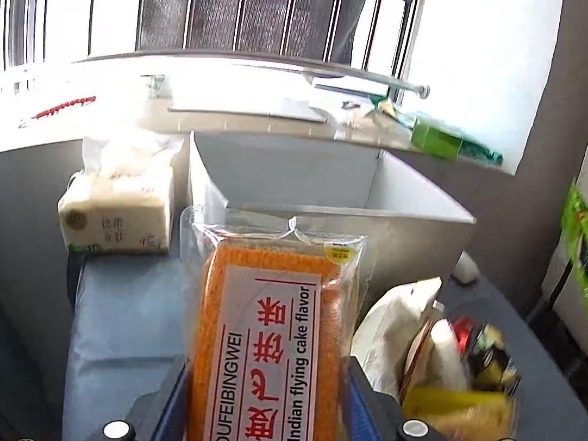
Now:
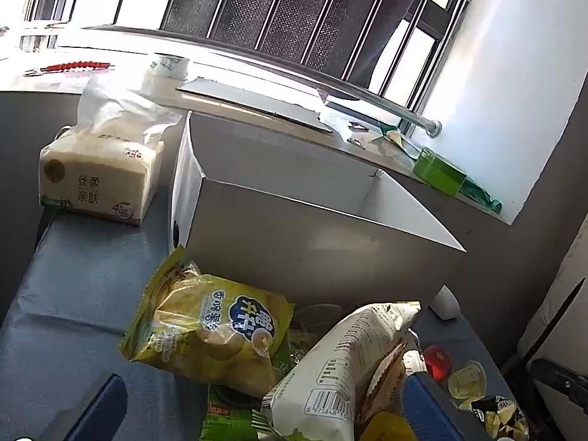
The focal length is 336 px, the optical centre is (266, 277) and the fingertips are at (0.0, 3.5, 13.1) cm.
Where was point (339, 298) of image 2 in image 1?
[367, 285]
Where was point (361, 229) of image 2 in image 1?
[378, 219]
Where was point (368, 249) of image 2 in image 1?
[387, 235]
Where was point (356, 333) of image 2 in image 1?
[388, 322]
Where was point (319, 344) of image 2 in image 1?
[357, 335]
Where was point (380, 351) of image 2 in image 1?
[411, 332]
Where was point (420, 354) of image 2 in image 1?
[448, 322]
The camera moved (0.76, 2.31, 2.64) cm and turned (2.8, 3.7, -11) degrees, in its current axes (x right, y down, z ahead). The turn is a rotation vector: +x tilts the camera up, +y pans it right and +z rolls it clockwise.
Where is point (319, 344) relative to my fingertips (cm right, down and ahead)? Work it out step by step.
In image 1: (357, 335)
Lens distortion: too large to triangulate
Estimated depth ≈ 22.0 cm
Right of the camera ≈ 3.6 cm
Down from the camera ≈ 4.5 cm
From the fingertips = (right, down, depth) - fingertips = (3.6, 4.5, 22.0) - (0.0, 3.5, 13.1) = (3.6, 1.0, 8.9) cm
Between the fingers? no
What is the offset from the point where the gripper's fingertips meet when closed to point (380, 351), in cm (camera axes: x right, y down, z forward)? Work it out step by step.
In image 1: (411, 332)
Lens distortion: too large to triangulate
Estimated depth ≈ 22.5 cm
Right of the camera ≈ 8.1 cm
Down from the camera ≈ 5.2 cm
From the fingertips = (right, down, depth) - fingertips = (8.1, 5.2, 22.5) - (0.0, 3.5, 13.1) = (8.1, 1.7, 9.4) cm
Between the fingers? no
